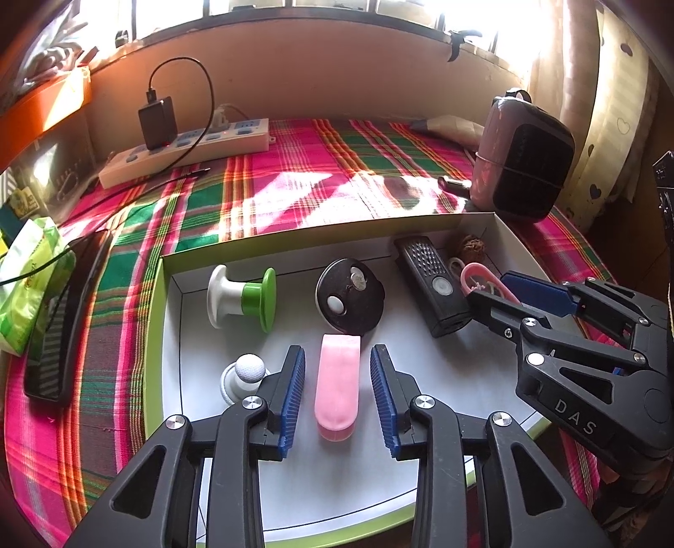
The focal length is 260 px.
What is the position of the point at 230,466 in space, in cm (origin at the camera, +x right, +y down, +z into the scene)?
(-2.7, 4.6, 5.1)

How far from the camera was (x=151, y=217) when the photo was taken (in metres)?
0.20

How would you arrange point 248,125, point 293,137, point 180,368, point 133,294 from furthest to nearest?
point 293,137 > point 248,125 > point 133,294 > point 180,368

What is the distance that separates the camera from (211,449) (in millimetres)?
64

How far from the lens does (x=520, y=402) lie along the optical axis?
12.0cm

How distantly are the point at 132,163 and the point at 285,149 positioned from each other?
0.21 metres

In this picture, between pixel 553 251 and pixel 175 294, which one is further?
pixel 553 251

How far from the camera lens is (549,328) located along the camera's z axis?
92 mm

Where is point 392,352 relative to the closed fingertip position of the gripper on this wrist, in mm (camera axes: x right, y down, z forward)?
(31, 2, 8)

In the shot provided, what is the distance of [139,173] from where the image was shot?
24.4cm

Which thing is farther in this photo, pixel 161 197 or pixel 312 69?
pixel 312 69

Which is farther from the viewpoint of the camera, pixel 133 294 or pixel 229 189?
pixel 229 189

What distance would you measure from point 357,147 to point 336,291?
0.26 m

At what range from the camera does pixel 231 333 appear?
136 mm

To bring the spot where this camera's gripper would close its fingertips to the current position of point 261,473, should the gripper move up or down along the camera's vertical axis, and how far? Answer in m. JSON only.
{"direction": "down", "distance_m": 0.052}

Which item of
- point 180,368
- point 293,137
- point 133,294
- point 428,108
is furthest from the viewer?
point 428,108

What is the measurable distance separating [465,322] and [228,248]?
0.14 meters

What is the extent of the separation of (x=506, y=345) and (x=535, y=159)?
0.593ft

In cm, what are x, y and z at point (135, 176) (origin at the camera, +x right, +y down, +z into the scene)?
(-26.6, -14.5, 24.5)

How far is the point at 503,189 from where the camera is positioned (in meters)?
0.20

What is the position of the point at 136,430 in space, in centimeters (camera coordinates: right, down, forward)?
(-11.0, 7.9, 9.4)

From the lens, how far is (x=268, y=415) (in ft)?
0.24

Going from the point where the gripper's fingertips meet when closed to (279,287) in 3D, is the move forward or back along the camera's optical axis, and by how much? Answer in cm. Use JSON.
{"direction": "forward", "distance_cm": 2.7}

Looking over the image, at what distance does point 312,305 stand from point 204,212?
13.7cm

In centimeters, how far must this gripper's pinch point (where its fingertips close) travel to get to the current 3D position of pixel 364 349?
1.7

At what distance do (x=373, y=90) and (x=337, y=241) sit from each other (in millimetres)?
394

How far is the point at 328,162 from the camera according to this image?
27.3 cm
